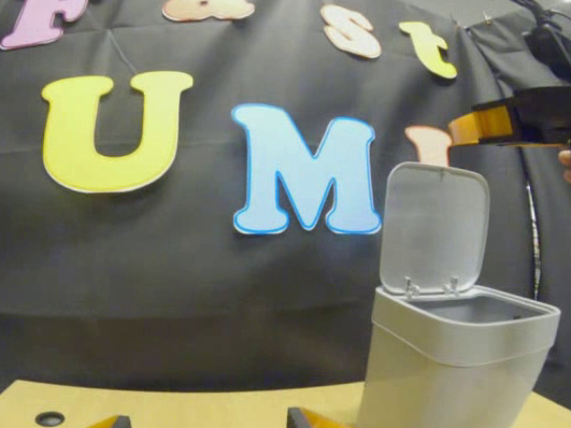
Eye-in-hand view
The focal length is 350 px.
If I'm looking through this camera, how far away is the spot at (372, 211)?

83.6 centimeters

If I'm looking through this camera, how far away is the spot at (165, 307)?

64.2 centimeters

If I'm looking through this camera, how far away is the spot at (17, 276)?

54.5 centimeters

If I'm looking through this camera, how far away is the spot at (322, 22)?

91.4 centimeters

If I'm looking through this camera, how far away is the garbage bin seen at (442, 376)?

30.0 centimeters

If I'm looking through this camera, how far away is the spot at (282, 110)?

81.0 centimeters

